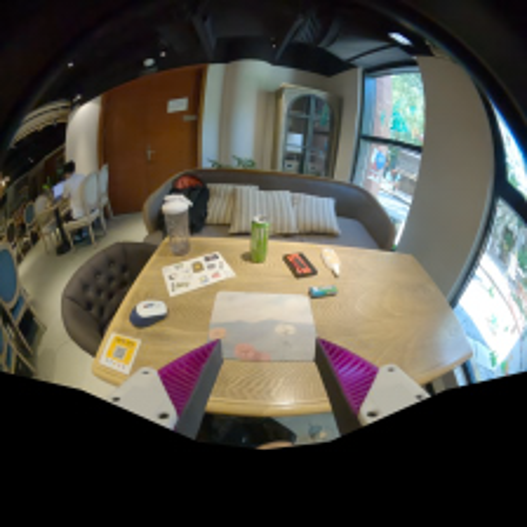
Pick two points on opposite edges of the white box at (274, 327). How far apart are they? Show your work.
Real size ≈ 25.7 cm
Edge pixels: (210, 327), (314, 327)
Size in the image = 314 - 210 = 104 px
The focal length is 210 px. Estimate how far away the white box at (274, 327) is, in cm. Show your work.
Distance from the camera = focal length × real size / size in the image = 210 × 25.7 / 104 = 51.9 cm
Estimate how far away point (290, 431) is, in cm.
69.0
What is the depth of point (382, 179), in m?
1.843
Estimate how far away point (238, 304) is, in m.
0.541
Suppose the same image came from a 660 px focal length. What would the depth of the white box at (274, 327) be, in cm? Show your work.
Distance from the camera = focal length × real size / size in the image = 660 × 25.7 / 104 = 163.1 cm
